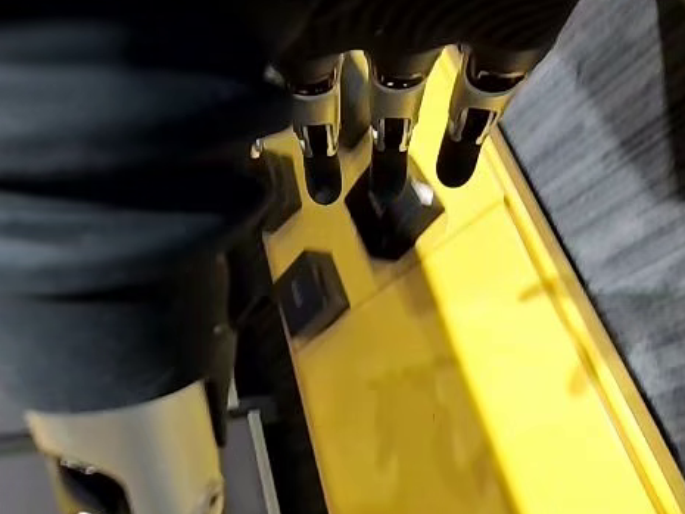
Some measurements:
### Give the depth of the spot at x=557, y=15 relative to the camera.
8.3 cm

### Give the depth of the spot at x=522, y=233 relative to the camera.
45.6 cm

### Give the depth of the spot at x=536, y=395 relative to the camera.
42.9 cm

